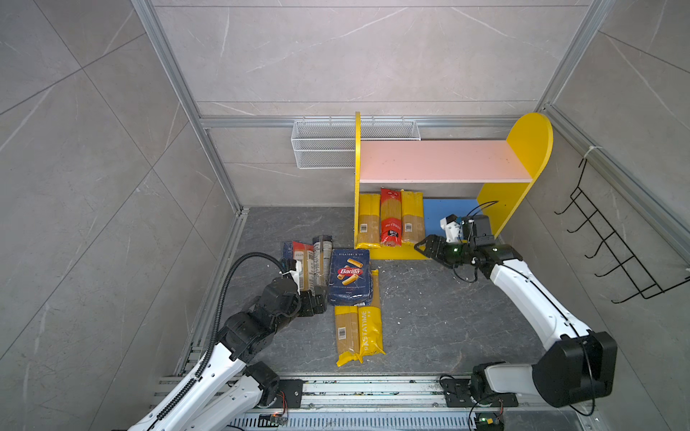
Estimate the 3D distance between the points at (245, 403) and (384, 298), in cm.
52.1
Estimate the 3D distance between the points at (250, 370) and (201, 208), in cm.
63.0
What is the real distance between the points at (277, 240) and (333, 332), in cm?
46.2
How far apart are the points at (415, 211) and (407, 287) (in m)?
0.288
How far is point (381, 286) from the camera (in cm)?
96.7
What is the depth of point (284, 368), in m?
0.797
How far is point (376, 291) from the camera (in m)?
0.943
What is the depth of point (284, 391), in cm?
74.8
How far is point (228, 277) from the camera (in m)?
0.516
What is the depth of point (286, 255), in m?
1.016
